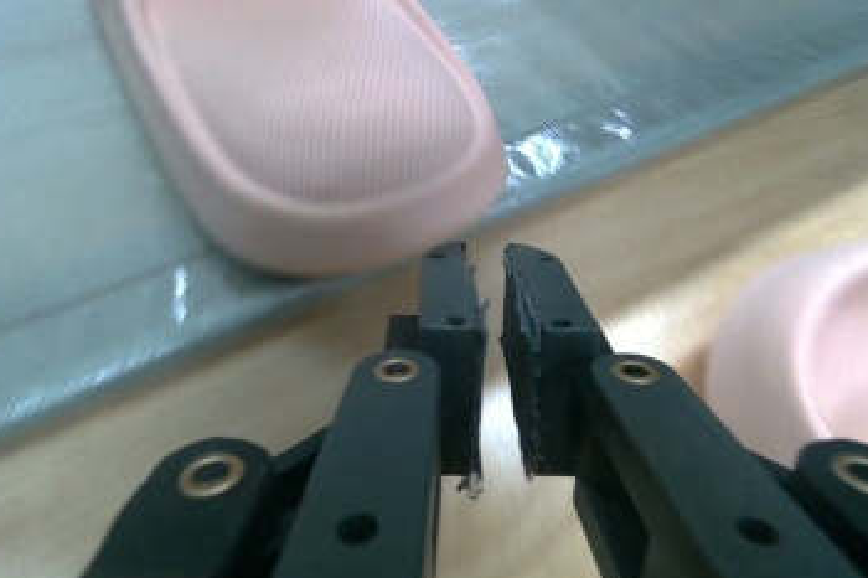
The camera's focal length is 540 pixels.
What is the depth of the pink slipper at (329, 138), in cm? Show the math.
Physical size ≈ 9.4 cm
Endpoints: (152, 138), (499, 138)
Apparent size = 499 - 152 = 347 px
Depth = focal length · physical size / apparent size = 540 · 9.4 / 347 = 14.6 cm
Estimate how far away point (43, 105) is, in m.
0.172
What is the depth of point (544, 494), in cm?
13.0
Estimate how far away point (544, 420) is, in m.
0.075
